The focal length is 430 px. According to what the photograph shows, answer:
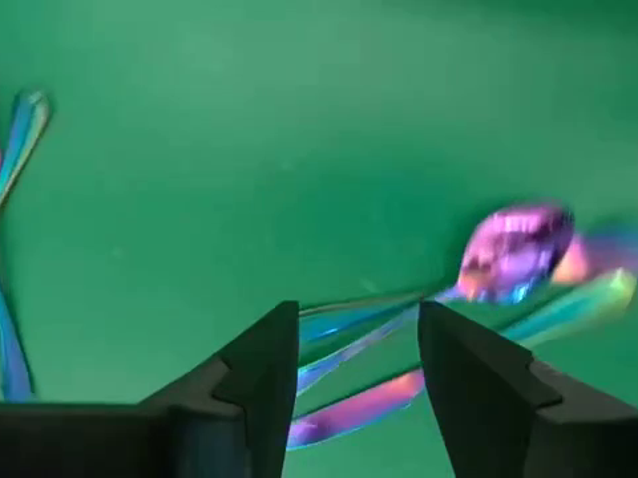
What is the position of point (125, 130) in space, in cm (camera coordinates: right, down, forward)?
(-10.3, -5.8, 22.9)

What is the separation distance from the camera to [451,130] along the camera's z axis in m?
0.21

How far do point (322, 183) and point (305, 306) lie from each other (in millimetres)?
69

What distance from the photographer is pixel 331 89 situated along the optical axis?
0.21m

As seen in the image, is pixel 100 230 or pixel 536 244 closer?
pixel 536 244

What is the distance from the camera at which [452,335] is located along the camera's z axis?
0.08m

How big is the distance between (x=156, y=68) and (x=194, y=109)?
2.8 cm

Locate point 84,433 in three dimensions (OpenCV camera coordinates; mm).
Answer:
(-19, 16, 35)

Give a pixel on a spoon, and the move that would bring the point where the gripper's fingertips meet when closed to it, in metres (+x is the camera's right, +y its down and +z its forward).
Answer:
[511,252], offset (0.085, -0.012, 0.104)

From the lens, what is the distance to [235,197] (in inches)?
9.09

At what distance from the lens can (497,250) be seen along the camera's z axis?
0.21m

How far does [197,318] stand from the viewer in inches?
9.86

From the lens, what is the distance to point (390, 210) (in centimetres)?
22.3

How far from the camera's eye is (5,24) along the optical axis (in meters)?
0.22

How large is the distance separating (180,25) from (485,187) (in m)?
0.17

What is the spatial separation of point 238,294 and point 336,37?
14.4 cm

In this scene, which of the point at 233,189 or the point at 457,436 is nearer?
the point at 457,436
